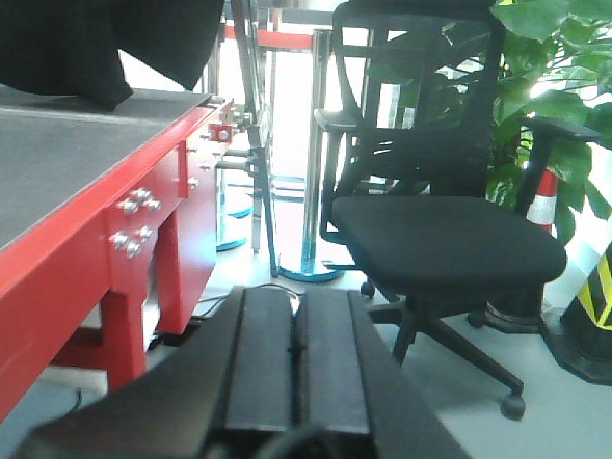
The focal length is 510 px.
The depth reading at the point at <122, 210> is 20 in.
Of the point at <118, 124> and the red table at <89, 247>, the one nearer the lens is the red table at <89, 247>.
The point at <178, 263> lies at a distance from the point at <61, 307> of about 16 in.
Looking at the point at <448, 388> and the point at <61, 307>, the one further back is the point at <448, 388>.
